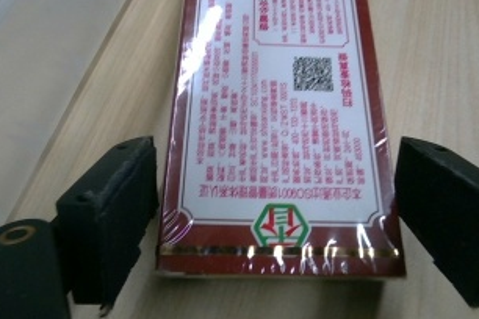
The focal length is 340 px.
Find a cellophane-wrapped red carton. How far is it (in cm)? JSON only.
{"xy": [282, 105], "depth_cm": 9.3}
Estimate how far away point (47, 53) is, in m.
0.09
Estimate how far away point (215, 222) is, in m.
0.08
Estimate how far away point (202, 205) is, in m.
0.08
